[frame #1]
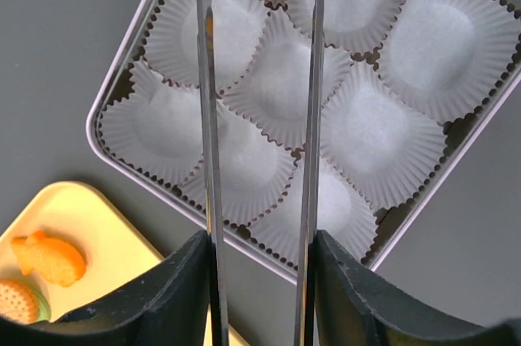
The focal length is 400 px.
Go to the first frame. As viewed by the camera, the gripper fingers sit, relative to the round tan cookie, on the right.
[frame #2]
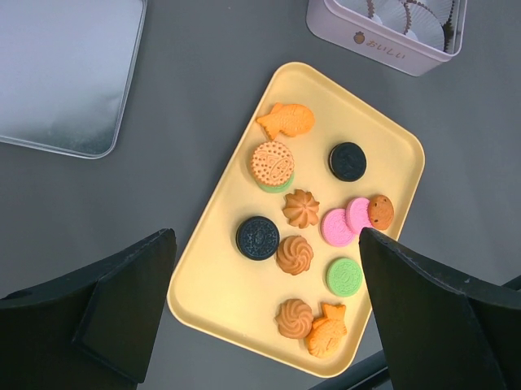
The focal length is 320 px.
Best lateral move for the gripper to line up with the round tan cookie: right.
